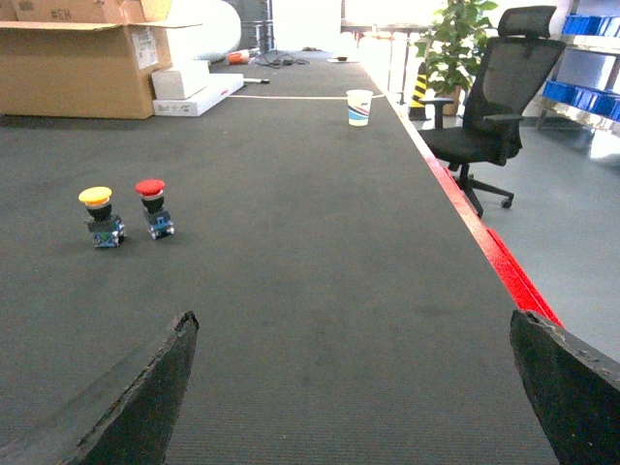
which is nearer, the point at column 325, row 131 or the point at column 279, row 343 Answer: The point at column 279, row 343
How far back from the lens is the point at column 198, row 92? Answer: 123.8 cm
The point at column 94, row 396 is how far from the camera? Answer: 7.1 cm
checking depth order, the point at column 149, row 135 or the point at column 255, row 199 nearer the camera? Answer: The point at column 255, row 199
